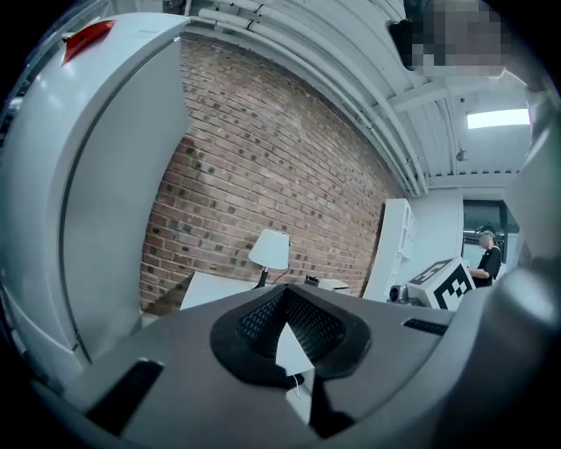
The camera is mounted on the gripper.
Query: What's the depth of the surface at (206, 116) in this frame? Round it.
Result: Approx. 59 cm.
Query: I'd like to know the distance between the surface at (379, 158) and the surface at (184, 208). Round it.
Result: Approx. 219 cm.
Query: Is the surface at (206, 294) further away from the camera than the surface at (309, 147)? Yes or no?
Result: No.
